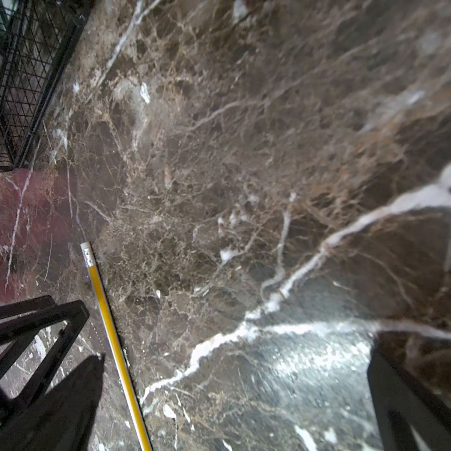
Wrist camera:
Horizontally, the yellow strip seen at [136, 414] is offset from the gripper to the left.
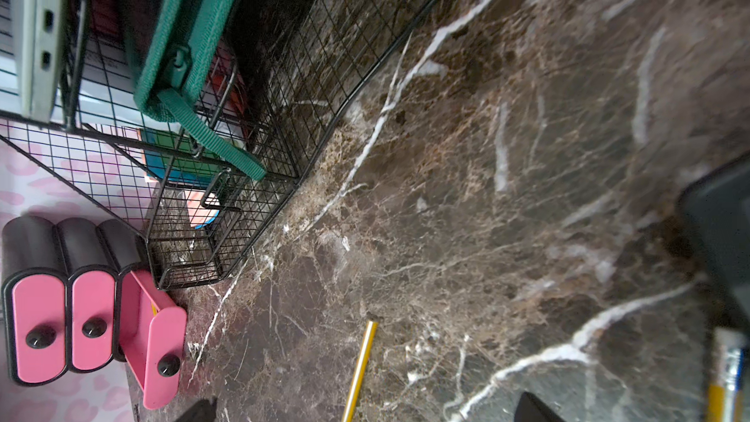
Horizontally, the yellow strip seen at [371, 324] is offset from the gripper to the right.
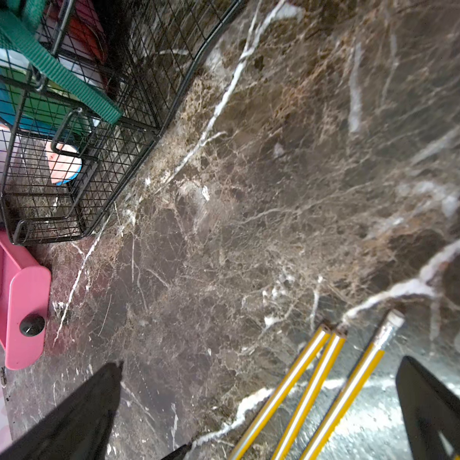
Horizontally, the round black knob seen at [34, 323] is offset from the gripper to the left.
